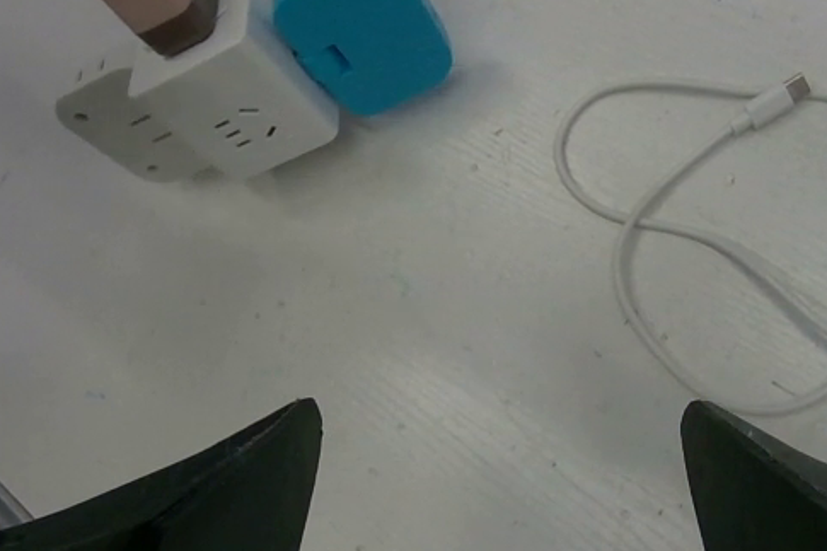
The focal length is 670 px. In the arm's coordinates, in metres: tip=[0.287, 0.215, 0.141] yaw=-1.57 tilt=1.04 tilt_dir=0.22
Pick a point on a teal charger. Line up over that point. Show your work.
Teal charger: pixel (353, 14)
Spot straight below the gripper: (614, 419)
Error right in the image ≈ -0.083 m
Error up in the image ≈ 0.151 m
Image right, in the arm's axes = (cos(yaw), sin(yaw)) = (cos(-1.57), sin(-1.57)) = (0.001, -1.000)
Image up, in the arm's axes = (-sin(yaw), cos(yaw)) = (1.000, 0.001)
Move = error right · image right + error up · image up = -0.083 · (0.001, -1.000) + 0.151 · (1.000, 0.001) = (0.151, 0.083) m
Goal = tip + move = (0.287, 0.215) + (0.151, 0.083) = (0.438, 0.298) m
Distance to move = √(0.151² + 0.083²) = 0.172 m
Lined up already (within 0.02 m)? 0.172 ≥ 0.02, so no
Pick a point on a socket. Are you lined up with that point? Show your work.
Socket: pixel (120, 125)
Spot straight below the gripper: (614, 419)
Error right in the image ≈ -0.210 m
Error up in the image ≈ 0.131 m
Image right, in the arm's axes = (cos(yaw), sin(yaw)) = (cos(-1.57), sin(-1.57)) = (0.001, -1.000)
Image up, in the arm's axes = (-sin(yaw), cos(yaw)) = (1.000, 0.001)
Move = error right · image right + error up · image up = -0.210 · (0.001, -1.000) + 0.131 · (1.000, 0.001) = (0.131, 0.210) m
Goal = tip + move = (0.287, 0.215) + (0.131, 0.210) = (0.418, 0.425) m
Distance to move = √(0.131² + 0.210²) = 0.248 m
Lined up (within 0.02 m)? 0.248 ≥ 0.02, so no
